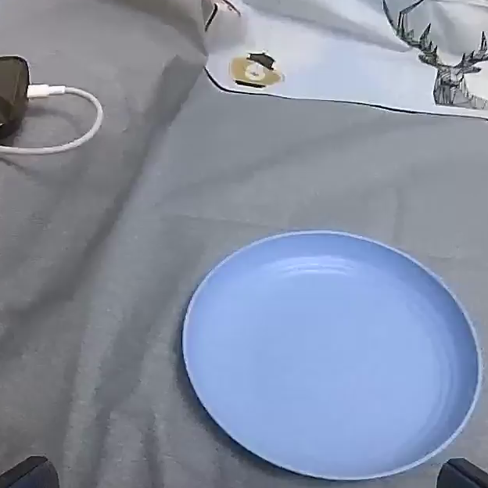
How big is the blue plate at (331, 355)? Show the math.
True size ≈ 19.2 cm
Edge pixels: (183, 355), (479, 355)
Size in pixels = 479 - 183 = 296 px
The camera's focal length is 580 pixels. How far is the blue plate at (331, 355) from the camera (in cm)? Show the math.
Depth = focal length * true size / size in pixels = 580 * 19.2 / 296 = 37.6 cm
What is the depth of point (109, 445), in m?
0.33
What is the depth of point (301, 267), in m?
0.42
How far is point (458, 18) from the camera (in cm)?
58.2
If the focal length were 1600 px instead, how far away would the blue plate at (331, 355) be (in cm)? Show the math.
Depth = focal length * true size / size in pixels = 1600 * 19.2 / 296 = 103.8 cm
